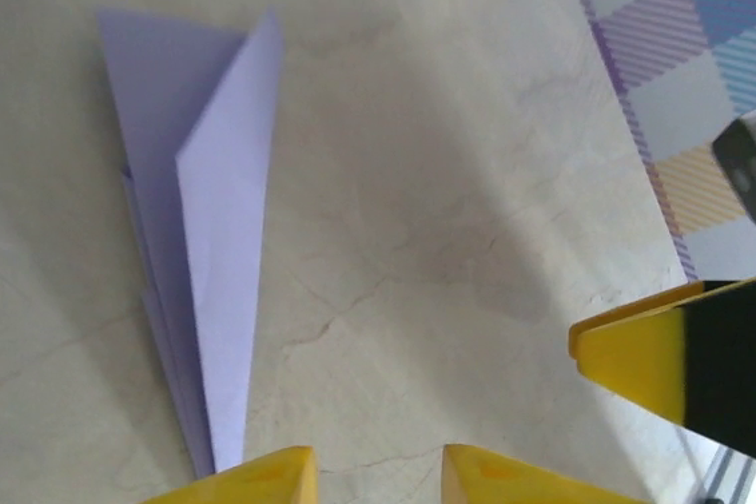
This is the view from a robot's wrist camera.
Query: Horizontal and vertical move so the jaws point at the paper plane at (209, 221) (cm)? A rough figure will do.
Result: Left by 6 centimetres / up by 1 centimetre
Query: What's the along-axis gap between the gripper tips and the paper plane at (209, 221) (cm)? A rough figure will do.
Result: 10 centimetres
